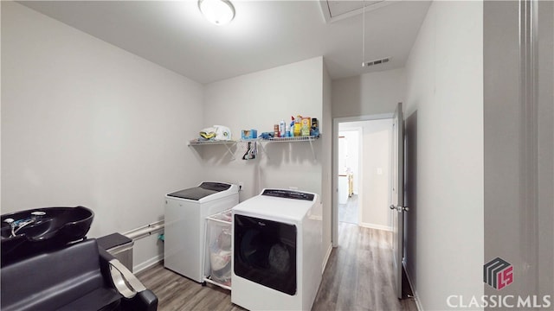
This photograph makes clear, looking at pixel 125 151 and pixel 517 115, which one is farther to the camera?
pixel 125 151

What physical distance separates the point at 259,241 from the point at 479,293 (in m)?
1.37

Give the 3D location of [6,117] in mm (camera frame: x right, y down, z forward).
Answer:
(-2066, -294, 1393)

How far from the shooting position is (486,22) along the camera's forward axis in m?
0.50

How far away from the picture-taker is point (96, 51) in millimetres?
1869

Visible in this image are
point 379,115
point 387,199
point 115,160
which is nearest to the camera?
point 115,160

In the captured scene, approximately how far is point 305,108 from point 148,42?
1865 millimetres

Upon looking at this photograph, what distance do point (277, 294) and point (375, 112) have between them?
2.50 m

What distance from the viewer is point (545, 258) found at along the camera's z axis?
35cm

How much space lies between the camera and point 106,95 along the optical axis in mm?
1938

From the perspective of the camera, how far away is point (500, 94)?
1.42 ft

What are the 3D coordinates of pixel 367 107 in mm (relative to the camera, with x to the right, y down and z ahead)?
(1311, -696, 2643)

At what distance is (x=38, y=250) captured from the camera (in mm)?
980

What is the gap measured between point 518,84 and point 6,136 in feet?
9.10

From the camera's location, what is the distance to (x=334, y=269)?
2.30 meters

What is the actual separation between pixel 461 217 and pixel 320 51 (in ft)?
6.40

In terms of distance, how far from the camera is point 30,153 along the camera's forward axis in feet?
4.93

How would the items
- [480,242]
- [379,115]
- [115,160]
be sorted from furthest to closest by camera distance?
[379,115] > [115,160] > [480,242]

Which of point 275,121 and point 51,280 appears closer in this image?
point 51,280

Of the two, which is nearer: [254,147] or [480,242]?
[480,242]

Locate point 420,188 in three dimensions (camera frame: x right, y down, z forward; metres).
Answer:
(1.34, 0.31, 1.71)

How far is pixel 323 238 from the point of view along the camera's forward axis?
7.71 ft

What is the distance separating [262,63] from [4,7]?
2128mm
